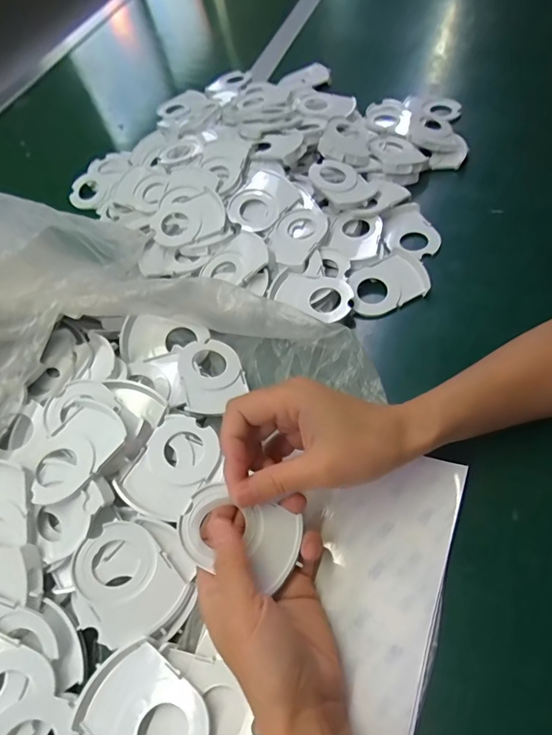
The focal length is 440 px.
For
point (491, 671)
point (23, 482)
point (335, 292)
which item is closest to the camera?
point (491, 671)

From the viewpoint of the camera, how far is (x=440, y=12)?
2.483ft

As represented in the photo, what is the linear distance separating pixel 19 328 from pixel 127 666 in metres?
0.268

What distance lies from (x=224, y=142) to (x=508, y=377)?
0.428 meters

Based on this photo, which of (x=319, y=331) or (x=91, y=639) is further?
(x=319, y=331)

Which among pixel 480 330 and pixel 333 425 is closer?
pixel 333 425

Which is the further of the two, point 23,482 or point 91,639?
point 23,482

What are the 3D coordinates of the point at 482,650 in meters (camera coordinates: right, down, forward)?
(0.129, 0.177, 0.247)

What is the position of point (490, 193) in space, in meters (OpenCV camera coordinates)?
(0.232, -0.185, 0.472)

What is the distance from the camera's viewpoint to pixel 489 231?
450 mm

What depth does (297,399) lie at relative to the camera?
0.262 m

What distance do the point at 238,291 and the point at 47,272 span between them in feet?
0.492

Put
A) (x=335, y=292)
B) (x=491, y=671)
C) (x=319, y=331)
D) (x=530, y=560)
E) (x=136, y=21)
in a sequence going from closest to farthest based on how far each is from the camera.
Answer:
(x=491, y=671)
(x=530, y=560)
(x=319, y=331)
(x=335, y=292)
(x=136, y=21)

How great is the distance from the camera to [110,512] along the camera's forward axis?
326 mm

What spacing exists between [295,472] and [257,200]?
327 millimetres

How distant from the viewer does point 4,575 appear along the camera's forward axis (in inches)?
11.83

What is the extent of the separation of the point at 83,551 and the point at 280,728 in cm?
16.9

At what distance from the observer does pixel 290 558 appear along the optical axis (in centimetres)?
27.0

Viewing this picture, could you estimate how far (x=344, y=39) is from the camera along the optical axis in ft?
3.636

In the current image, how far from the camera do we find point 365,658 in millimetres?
254

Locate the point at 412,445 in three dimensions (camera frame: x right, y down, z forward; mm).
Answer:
(85, 49, 263)

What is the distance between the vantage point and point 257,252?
17.61 inches

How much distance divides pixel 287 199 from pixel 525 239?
0.246 meters
